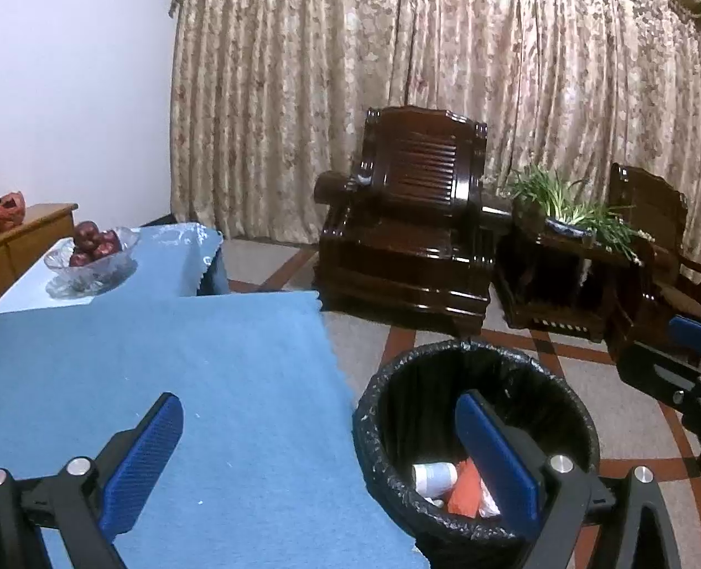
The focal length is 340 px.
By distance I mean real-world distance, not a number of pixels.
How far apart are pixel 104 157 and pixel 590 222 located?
2861 mm

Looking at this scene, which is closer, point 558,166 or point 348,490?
point 348,490

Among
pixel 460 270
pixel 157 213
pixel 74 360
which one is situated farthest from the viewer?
pixel 157 213

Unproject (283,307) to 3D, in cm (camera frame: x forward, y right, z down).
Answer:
(62.3, -12.6, 4.3)

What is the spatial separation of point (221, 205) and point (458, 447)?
2.352m

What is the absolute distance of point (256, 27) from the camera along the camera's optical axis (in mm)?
1795

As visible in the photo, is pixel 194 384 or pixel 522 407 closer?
pixel 194 384

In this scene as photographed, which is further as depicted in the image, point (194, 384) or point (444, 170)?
point (444, 170)

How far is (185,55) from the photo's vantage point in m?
1.948

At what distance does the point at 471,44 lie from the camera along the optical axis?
62.64 inches

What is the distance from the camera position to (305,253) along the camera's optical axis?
2236 mm

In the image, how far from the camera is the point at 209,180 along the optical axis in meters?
2.333

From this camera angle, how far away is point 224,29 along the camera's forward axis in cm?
181.1

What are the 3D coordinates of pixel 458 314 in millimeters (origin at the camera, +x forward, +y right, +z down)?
(1410, 467, 128)

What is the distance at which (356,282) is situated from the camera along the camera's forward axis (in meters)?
1.495

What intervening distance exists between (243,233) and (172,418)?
249.7 cm

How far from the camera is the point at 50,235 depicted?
1.053 metres

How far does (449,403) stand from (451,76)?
6.326ft

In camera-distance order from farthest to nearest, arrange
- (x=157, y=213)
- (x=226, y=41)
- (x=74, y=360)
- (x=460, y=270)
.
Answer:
1. (x=157, y=213)
2. (x=226, y=41)
3. (x=460, y=270)
4. (x=74, y=360)

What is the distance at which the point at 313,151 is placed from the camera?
7.019 ft

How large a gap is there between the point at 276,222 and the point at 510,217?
165.5cm

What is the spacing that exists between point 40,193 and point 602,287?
10.421 feet

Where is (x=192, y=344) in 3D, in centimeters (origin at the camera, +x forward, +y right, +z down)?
(51.0, -25.9, 9.9)
